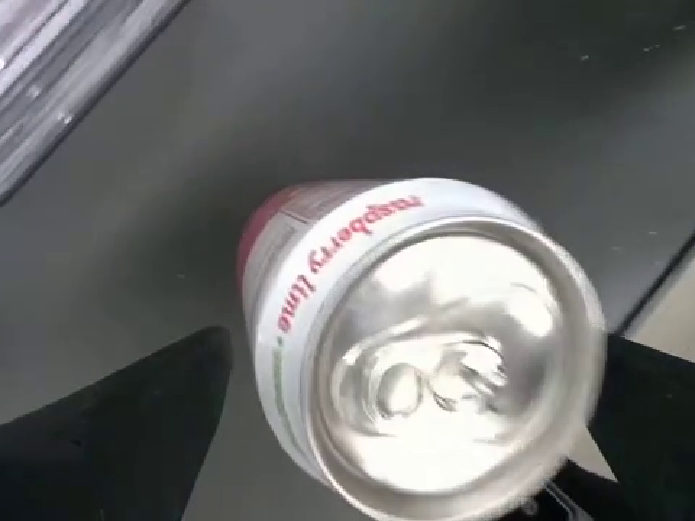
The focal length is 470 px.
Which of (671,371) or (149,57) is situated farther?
(149,57)

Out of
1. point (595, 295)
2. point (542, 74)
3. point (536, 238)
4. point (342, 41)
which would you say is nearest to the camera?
point (536, 238)

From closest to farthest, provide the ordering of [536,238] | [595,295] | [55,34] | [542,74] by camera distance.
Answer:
[536,238], [55,34], [542,74], [595,295]

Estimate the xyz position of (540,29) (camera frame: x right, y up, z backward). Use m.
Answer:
(0.081, 0.097, -0.197)

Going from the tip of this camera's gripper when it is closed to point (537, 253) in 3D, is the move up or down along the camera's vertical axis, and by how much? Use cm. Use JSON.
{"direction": "up", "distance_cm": 2.2}

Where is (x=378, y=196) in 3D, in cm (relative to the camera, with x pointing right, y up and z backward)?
(0.5, 1.1, -7.9)

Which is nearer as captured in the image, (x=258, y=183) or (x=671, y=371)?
(x=671, y=371)

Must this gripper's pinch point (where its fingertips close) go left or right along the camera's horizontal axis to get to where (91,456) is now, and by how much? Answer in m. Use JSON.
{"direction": "left", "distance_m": 0.045}

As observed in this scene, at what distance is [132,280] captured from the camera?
0.171 m

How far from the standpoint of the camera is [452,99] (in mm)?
192

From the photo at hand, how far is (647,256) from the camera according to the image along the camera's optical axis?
23.5 centimetres

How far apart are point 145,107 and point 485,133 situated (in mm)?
133

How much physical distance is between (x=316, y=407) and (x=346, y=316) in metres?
0.015

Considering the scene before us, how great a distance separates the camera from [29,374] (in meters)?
0.167

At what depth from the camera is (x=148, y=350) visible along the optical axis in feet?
0.581

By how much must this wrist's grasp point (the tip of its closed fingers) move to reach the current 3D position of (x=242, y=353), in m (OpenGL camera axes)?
(-0.053, -0.017, -0.078)

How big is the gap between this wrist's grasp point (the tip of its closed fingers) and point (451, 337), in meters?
0.033

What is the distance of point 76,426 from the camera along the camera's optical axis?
6.1 centimetres

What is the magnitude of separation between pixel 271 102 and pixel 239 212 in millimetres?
42

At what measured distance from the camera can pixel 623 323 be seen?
23.8 cm

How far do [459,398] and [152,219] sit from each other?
132mm

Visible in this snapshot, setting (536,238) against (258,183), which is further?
(258,183)

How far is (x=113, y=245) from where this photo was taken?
0.550 feet

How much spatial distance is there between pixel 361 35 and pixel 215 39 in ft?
0.176

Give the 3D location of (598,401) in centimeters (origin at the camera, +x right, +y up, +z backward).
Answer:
(5.0, -2.8, -9.2)

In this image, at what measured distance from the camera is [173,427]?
0.273 ft
